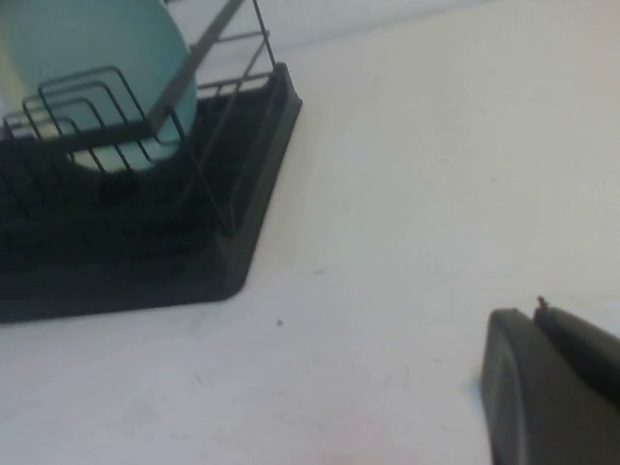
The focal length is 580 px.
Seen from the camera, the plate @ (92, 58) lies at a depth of 50.8 centimetres.
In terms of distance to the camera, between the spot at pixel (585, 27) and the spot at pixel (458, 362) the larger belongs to the spot at pixel (585, 27).
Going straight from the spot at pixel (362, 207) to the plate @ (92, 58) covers 27.1 centimetres.
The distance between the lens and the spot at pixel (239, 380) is 34.0 centimetres.
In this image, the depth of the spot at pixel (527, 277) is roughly 33.6 centimetres.
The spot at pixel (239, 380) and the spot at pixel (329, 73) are 43.4 centimetres apart.
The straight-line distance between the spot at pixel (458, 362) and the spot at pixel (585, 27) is 43.2 centimetres.
